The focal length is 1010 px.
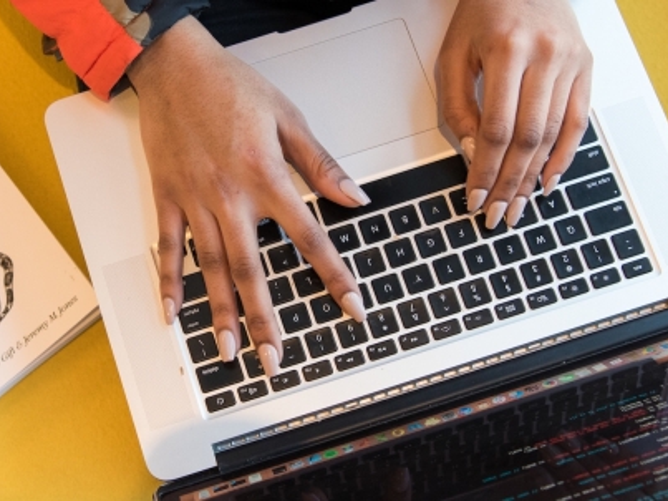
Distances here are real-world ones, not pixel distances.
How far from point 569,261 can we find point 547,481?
18 cm

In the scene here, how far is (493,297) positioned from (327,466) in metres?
0.17

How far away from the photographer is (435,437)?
0.69 metres

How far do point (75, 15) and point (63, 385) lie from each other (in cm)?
29

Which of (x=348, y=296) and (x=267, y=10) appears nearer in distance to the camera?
(x=348, y=296)

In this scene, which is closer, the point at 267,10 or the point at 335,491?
the point at 335,491

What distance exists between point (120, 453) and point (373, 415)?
0.69 ft

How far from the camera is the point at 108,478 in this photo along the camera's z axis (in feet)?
2.55

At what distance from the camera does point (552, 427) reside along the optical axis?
684 mm

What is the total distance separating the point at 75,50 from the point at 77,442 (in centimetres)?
31

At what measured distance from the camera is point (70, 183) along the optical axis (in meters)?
0.74

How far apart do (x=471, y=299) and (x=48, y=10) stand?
373 mm

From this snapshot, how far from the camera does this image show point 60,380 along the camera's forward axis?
0.79m

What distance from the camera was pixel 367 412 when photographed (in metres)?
0.73

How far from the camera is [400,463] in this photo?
2.23 feet

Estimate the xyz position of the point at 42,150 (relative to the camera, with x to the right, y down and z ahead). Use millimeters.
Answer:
(-244, -84, 820)

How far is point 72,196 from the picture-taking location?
0.74 metres

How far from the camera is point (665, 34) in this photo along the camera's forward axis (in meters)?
0.88

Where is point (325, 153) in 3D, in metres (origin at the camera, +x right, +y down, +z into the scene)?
(-0.01, -0.07, 0.73)

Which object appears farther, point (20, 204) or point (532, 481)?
point (20, 204)

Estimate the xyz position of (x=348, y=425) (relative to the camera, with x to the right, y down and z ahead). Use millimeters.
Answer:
(9, 123, 716)
